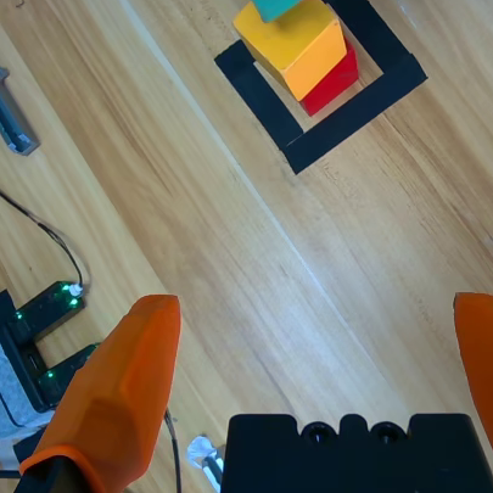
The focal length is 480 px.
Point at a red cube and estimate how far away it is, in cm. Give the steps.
Pixel: (343, 73)
Edges: (310, 115), (355, 54)
Span in pixels = √((355 − 310)² + (115 − 54)²) = 76 px
True span ≈ 4.6 cm
Distance = focal length × true span / span in pixels = 480 × 4.6 / 76 = 29.1 cm
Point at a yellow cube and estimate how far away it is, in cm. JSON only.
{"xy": [301, 45], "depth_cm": 23.2}
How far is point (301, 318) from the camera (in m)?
0.312
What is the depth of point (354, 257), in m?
0.305
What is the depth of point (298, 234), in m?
0.313
